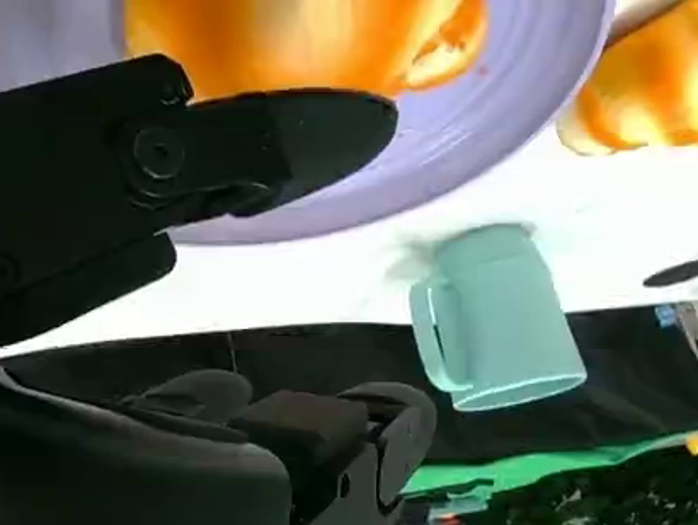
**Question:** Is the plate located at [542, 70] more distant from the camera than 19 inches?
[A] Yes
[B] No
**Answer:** B

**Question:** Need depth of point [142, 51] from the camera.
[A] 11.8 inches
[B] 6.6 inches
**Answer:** B

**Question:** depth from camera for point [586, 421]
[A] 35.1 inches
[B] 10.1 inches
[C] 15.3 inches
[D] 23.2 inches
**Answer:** A

